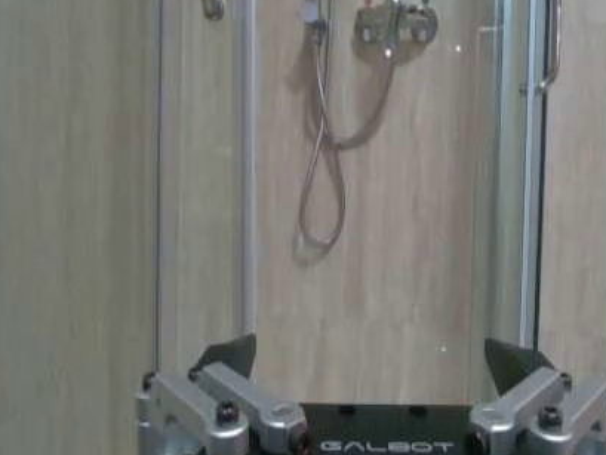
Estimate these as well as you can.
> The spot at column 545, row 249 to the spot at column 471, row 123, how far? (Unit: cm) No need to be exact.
about 26 cm
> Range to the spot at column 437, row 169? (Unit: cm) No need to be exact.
about 102 cm
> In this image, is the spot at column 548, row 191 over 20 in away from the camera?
yep
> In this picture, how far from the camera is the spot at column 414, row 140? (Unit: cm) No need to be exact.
about 103 cm
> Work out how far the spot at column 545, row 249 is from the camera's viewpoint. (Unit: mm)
about 1005 mm
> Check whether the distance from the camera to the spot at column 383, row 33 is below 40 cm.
nope
